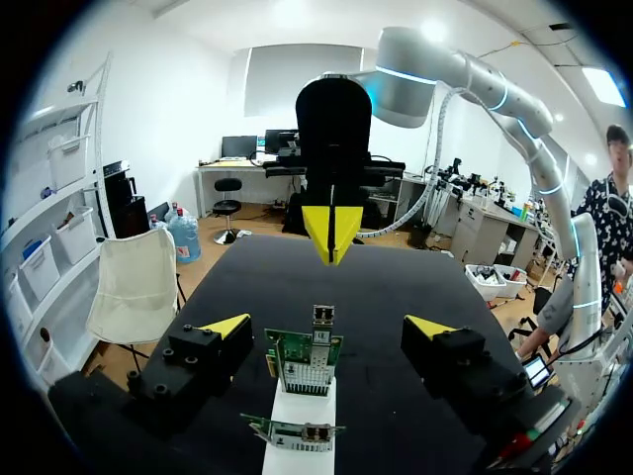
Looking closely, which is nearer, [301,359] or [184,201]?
[301,359]

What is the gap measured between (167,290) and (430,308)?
43.03 inches

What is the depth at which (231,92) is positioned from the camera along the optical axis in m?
2.308

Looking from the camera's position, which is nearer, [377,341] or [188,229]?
[377,341]

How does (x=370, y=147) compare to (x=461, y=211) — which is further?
(x=370, y=147)

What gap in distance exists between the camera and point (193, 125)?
1.914 m

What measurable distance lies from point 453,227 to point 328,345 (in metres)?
2.446

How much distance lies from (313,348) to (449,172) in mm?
2355

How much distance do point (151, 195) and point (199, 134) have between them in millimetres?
1072

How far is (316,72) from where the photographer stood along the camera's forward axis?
7.085ft

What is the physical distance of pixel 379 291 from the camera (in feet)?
1.441

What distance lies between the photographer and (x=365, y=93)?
0.144 m

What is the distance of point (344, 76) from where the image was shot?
13.9 cm

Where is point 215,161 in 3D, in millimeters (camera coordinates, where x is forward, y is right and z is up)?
(2486, -1570, 1136)

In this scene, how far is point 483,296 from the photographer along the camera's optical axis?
142.5 cm

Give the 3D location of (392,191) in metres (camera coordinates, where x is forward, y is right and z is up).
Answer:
(2.586, 0.866, 0.666)

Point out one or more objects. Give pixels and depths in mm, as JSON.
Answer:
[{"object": "small silvery module", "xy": [323, 315], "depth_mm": 141}]

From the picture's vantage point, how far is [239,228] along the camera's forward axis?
2.395 metres
